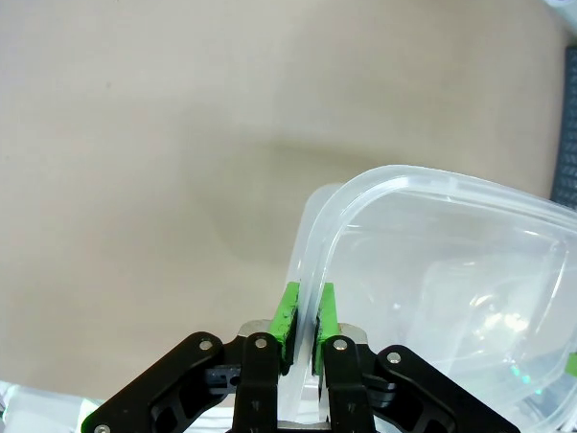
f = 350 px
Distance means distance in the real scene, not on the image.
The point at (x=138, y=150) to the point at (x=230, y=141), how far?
8.1 centimeters.
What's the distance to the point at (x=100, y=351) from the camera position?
31.2 centimeters.
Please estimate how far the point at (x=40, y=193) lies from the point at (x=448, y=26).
44.9 centimeters.
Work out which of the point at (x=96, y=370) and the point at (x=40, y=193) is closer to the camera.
The point at (x=40, y=193).
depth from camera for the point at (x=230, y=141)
29.6 centimeters.
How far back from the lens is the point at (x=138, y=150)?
27.8 centimeters.
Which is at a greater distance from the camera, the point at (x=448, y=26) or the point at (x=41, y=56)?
The point at (x=448, y=26).
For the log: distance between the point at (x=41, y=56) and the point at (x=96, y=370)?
32.5 centimeters.
